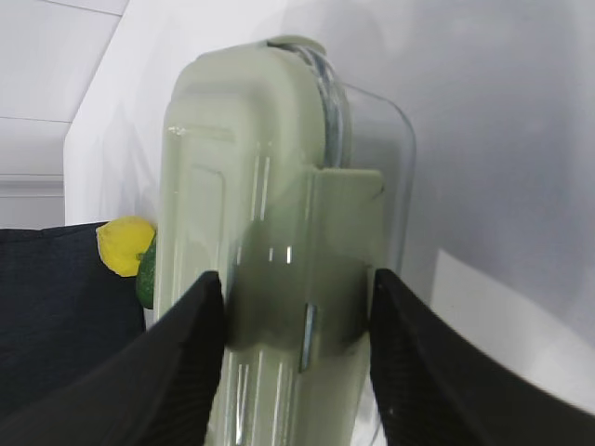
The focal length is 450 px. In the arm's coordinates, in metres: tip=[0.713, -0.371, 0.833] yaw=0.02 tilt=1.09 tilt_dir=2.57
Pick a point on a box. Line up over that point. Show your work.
Box: pixel (279, 242)
Going straight down, the gripper lands at: (295, 301)
Error right in the image ≈ 0.016 m, after correcting for the viewing angle (in raw pixels, the point is left of the landing spot)
Error up in the image ≈ 0.016 m
Image right, in the arm's axes = (cos(yaw), sin(yaw)) = (cos(0.02), sin(0.02)) = (1.000, 0.020)
Image up, in the arm's axes = (-sin(yaw), cos(yaw)) = (-0.020, 1.000)
Move = error right × image right + error up × image up = 0.016 × (1.000, 0.020) + 0.016 × (-0.020, 1.000) = (0.016, 0.016) m
New position = tip + move = (0.713, -0.371) + (0.016, 0.016) = (0.729, -0.355) m
Length of the move = √(0.016² + 0.016²) = 0.023 m
Lined up before moving (within 0.02 m)? 0.023 ≥ 0.02, so no
